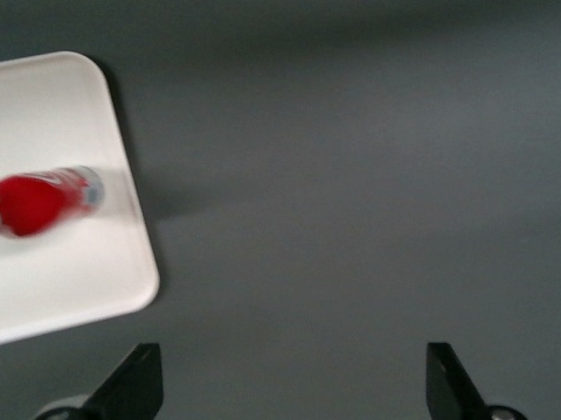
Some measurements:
Please estimate the fingertips' distance from the bottle at pixel (25, 202). -> 26.3 centimeters
